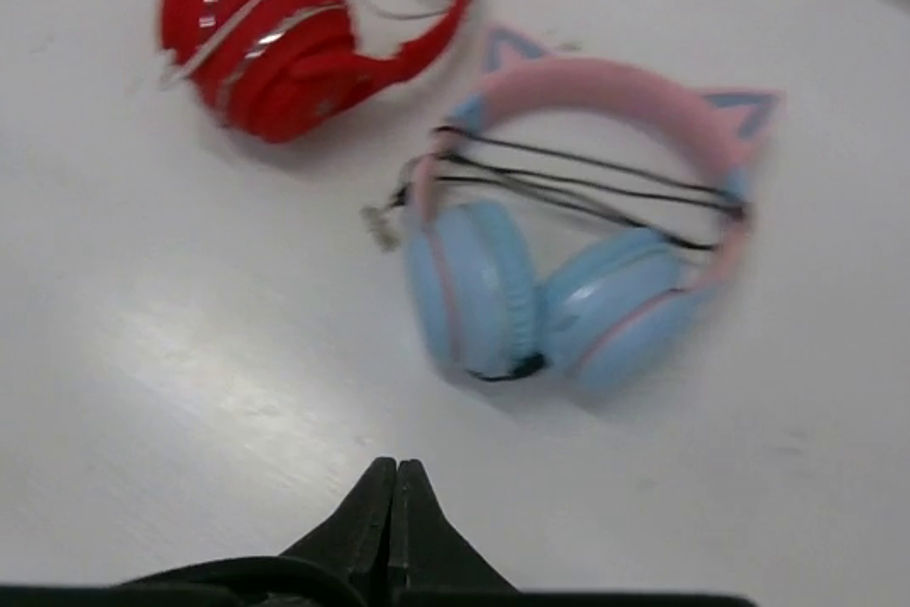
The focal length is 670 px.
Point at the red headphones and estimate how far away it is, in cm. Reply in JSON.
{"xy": [266, 51], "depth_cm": 32.5}
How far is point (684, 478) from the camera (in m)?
0.36
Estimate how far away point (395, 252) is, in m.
0.38
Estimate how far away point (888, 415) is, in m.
0.37
